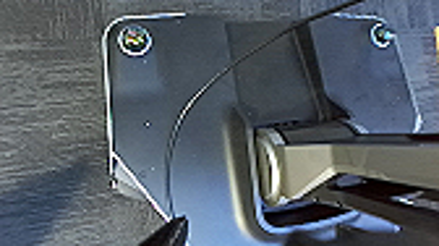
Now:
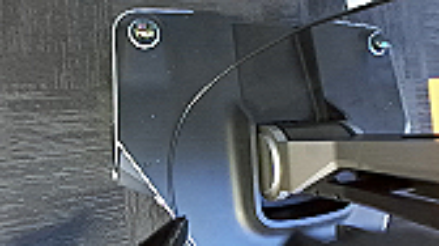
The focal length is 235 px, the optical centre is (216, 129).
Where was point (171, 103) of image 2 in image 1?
[165, 110]
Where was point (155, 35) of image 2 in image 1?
[146, 42]
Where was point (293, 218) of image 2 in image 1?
[296, 223]
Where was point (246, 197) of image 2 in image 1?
[246, 203]
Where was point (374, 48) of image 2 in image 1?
[378, 40]
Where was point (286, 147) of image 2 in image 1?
[283, 152]
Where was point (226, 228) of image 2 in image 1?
[226, 236]
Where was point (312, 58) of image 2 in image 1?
[311, 55]
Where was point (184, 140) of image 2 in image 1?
[180, 146]
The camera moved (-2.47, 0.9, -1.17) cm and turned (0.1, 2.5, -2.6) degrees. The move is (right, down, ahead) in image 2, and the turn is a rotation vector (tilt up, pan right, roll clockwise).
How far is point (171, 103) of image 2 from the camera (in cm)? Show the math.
Match in image 1: (165, 110)
Lens distortion: small
Without the rotation = (165, 110) rotated by (-0.1, -2.5, 2.6) degrees = (155, 108)
Shift in x = 155 - 171 = -16 px
Pixels from centre = 155 - 216 = -61 px
Depth = (focal length * move right - pixels from centre * move ahead) / shift = (235 * (-2.47) - (-61) * (-1.17)) / (-16) = (-580.45 - 71.37) / (-16) = -651.82 / (-16) = 40.7 cm
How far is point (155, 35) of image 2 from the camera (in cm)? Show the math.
Match in image 1: (146, 42)
Lens distortion: small
Without the rotation = (146, 42) rotated by (-0.1, -2.5, 2.6) degrees = (139, 38)
Shift in x = 139 - 155 = -16 px
Pixels from centre = 139 - 216 = -77 px
Depth = (focal length * move right - pixels from centre * move ahead) / shift = (235 * (-2.47) - (-77) * (-1.17)) / (-16) = (-580.45 - 90.09) / (-16) = -670.54 / (-16) = 41.9 cm
